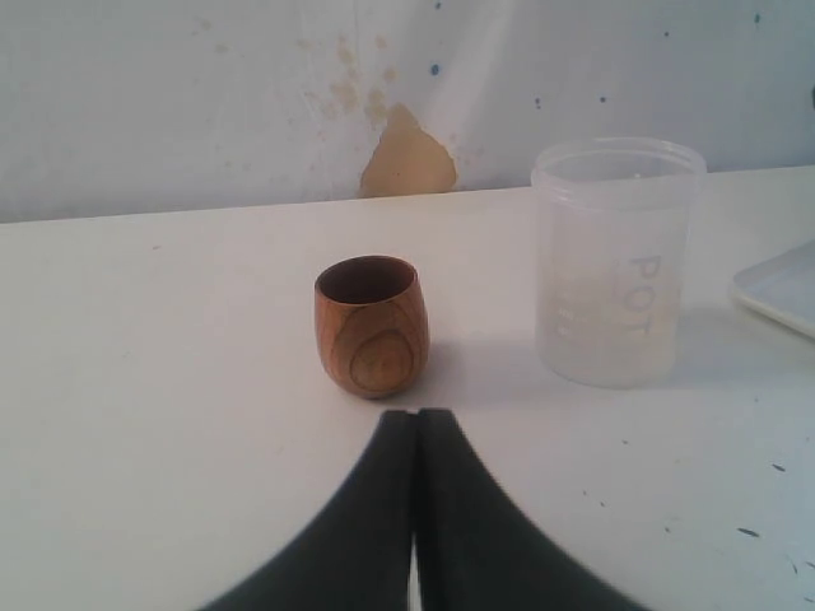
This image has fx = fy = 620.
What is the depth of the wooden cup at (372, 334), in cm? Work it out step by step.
True size ~ 9.1 cm
Edge pixels: (365, 257), (378, 397)
Size in the image = sqrt((378 - 365)**2 + (397 - 257)**2) = 141 px
Depth = focal length * true size / size in the image = 620 * 9.1 / 141 = 40.0 cm
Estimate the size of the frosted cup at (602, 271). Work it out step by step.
True size ~ 16.2 cm
Edge pixels: (584, 382), (625, 137)
Size in the image = sqrt((625 - 584)**2 + (382 - 137)**2) = 248 px
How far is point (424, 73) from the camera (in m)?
0.674
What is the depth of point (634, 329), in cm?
38.3
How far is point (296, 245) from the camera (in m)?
0.622
